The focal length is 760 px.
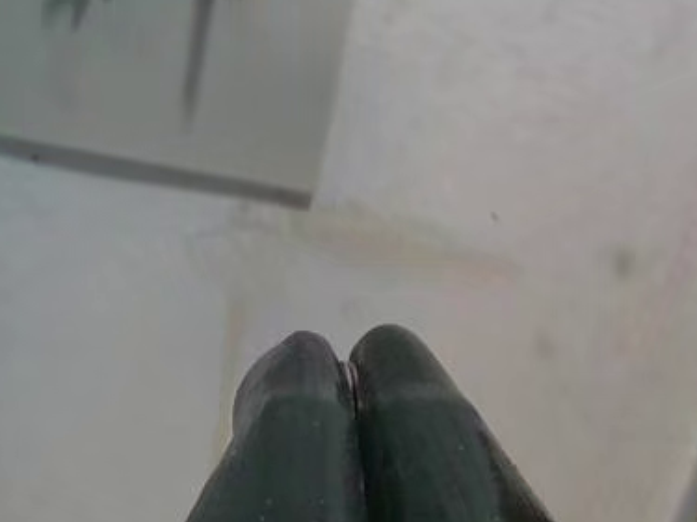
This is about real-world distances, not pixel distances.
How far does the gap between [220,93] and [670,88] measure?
22.2 cm

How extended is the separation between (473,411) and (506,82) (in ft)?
1.085

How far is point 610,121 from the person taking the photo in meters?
0.396

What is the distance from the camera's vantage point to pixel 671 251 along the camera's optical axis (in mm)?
420

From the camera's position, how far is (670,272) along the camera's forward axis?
0.424 metres

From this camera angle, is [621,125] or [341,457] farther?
[621,125]

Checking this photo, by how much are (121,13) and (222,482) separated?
0.338 meters

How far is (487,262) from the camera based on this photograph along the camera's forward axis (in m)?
0.416

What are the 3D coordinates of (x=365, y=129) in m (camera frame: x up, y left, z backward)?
(0.066, -0.008, -0.387)

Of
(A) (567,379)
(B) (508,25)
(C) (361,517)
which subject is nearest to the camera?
(C) (361,517)

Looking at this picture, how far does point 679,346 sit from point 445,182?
16.7 centimetres

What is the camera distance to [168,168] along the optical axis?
1.269ft

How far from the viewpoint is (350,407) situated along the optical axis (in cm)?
7.9

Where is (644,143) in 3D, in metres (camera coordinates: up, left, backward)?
(0.058, -0.149, -0.401)

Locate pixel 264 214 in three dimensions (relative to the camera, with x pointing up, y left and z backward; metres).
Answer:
(0.024, 0.045, -0.399)

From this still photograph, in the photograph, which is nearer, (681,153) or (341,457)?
(341,457)

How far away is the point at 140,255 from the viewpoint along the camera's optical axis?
1.325ft

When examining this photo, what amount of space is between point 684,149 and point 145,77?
27.4 centimetres

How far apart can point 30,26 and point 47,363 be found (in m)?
0.187

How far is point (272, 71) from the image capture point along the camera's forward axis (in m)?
0.372

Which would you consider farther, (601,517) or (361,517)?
(601,517)

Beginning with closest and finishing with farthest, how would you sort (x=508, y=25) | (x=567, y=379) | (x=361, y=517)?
(x=361, y=517), (x=508, y=25), (x=567, y=379)

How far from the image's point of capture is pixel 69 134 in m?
0.379
